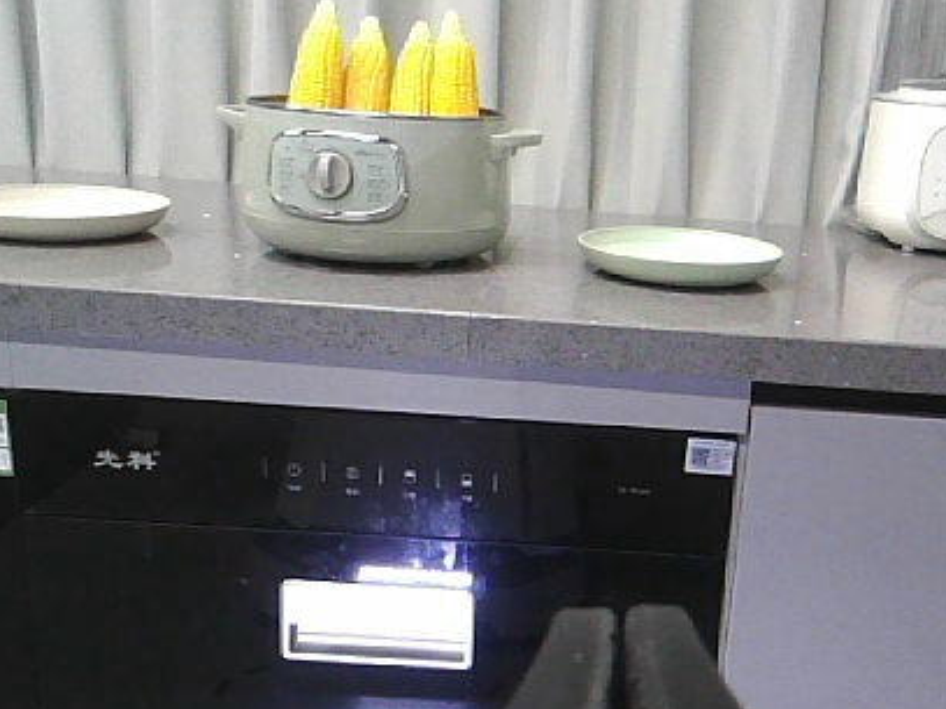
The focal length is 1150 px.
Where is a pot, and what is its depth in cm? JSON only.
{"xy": [363, 187], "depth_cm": 97.2}
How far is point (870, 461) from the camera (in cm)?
93.7
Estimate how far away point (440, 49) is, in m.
1.103
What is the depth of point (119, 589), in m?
0.982
